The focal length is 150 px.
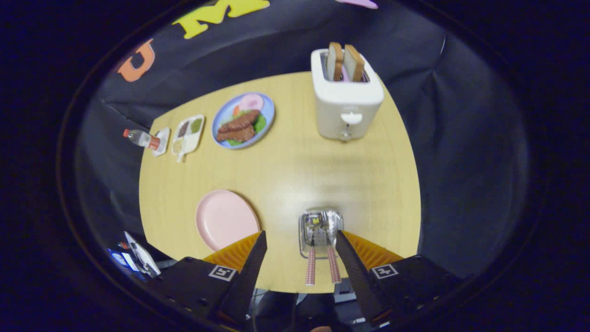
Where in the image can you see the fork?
(310, 270)

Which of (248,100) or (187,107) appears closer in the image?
(248,100)

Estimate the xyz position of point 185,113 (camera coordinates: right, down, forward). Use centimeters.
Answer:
(-48.7, -26.7, 49.7)

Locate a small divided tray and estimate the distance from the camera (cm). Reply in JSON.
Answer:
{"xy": [188, 134], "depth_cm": 43.0}

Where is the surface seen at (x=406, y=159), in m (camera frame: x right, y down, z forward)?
(0.284, -0.021, 0.313)

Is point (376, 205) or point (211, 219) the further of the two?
point (211, 219)

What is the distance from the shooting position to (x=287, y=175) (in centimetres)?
35.5

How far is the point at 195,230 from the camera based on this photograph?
0.36 metres

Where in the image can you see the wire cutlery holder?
[321, 230]

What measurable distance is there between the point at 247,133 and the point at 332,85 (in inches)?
9.73

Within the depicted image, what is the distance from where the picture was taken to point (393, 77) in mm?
508

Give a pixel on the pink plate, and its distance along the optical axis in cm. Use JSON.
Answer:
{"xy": [225, 218], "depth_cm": 34.7}

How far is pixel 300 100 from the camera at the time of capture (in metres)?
0.41

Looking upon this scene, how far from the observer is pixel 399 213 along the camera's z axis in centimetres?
28.4

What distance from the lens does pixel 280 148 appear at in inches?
14.80

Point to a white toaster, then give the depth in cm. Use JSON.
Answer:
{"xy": [347, 98], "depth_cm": 20.1}

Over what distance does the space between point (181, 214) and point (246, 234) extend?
0.27 meters

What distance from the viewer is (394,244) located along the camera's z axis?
26.2 cm

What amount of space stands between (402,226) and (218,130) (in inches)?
22.37

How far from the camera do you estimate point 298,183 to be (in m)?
0.35

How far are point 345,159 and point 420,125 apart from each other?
2.044 feet

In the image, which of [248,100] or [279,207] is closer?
[279,207]

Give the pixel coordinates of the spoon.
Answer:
[333, 269]
